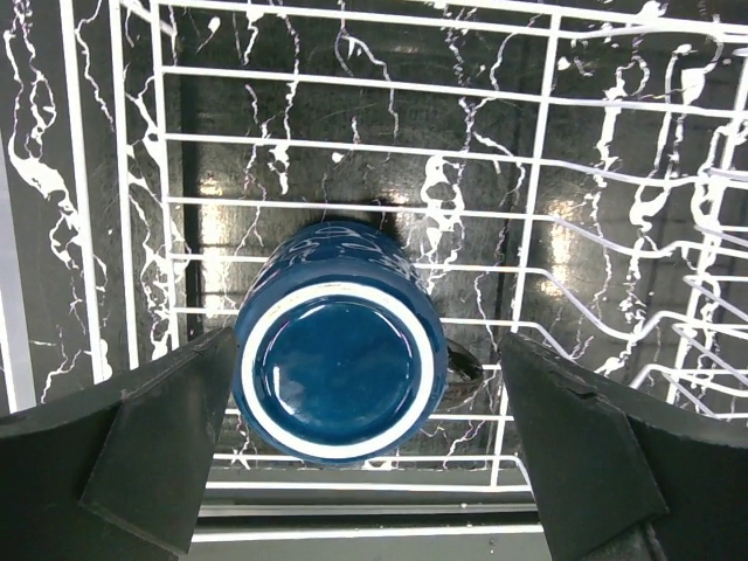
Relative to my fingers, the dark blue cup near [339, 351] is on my left.
